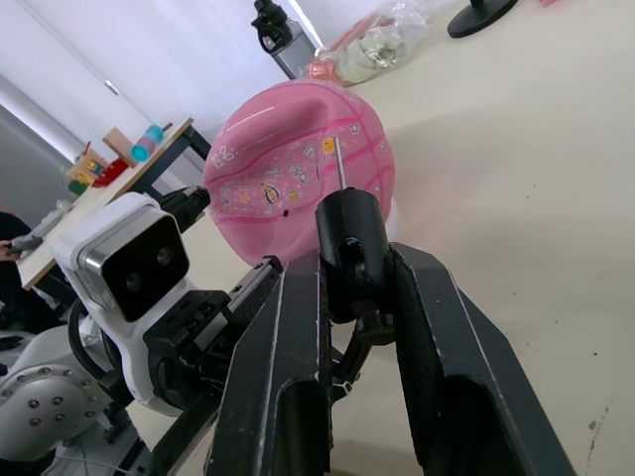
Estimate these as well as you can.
### Using depth, how far is the surface at x=518, y=294 from the surface at x=176, y=245? A rough figure will do.
20 centimeters

### Quick check: how far is the surface at x=260, y=139 from the surface at x=220, y=142? A rough figure will do.
5 centimeters

### How far is the surface at x=354, y=63 from me, looking through this camera? A rough figure will do.
63 centimeters

### Is the surface at x=176, y=245 set back farther from the camera than the surface at x=220, y=142? (yes/no)
No

### Which is the far one, the surface at x=302, y=226 or the surface at x=13, y=389?
The surface at x=302, y=226

### I want to know how far the surface at x=518, y=294 is from the camera. A rough figure will do.
23 centimeters

### Could you tell me how far apart the surface at x=302, y=226 and the surface at x=13, y=389 really are? A rough figure will do.
21 centimeters

